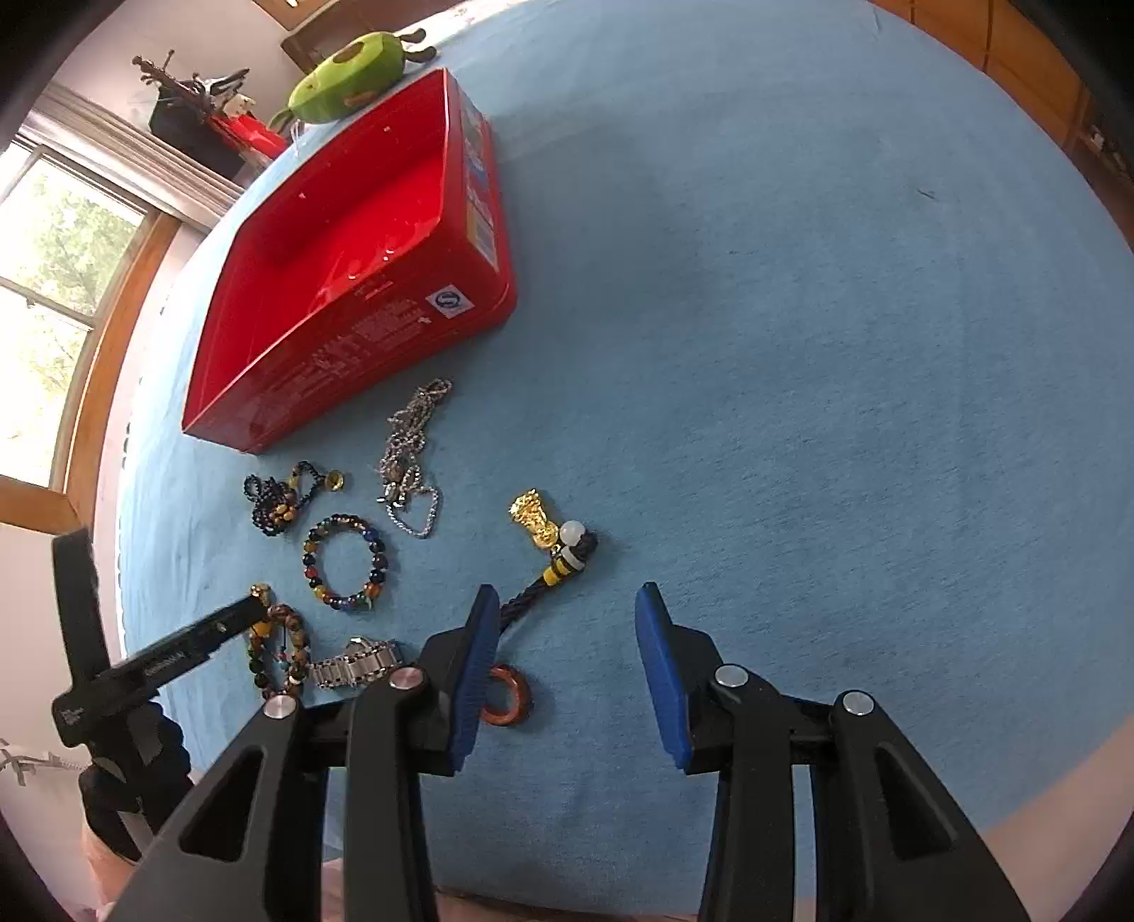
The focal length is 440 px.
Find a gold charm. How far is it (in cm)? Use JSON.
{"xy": [525, 510], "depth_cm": 18.1}
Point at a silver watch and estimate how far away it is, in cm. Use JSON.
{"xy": [363, 661], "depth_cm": 18.6}
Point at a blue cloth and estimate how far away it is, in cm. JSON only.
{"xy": [816, 344], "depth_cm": 15.2}
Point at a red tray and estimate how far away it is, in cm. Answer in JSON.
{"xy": [317, 273], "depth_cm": 28.9}
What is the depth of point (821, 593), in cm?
13.7
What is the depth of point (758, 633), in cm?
14.3
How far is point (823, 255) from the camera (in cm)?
15.5
